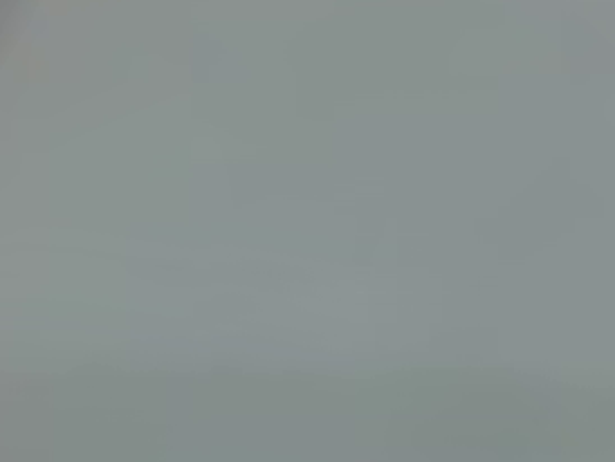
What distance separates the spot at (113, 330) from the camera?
44.9 cm

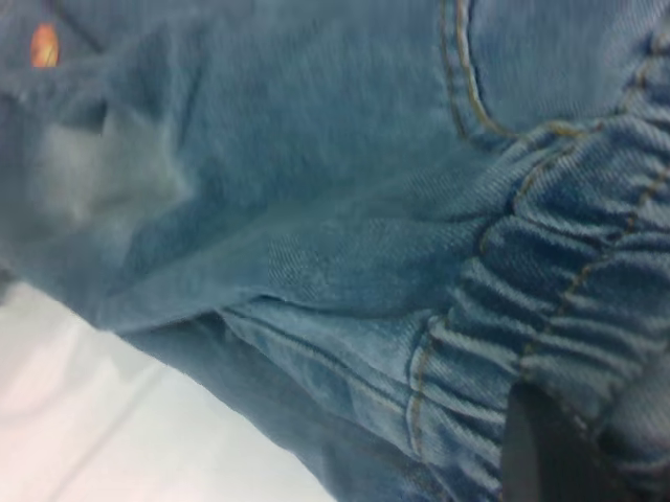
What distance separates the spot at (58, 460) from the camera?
38.5 cm

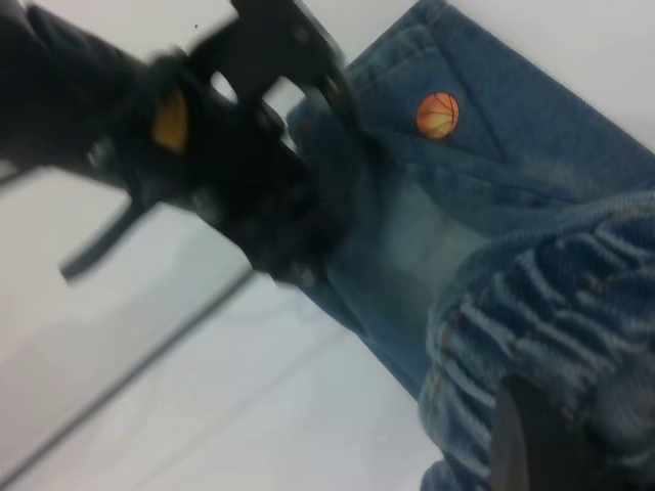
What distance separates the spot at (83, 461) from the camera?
49.2 cm

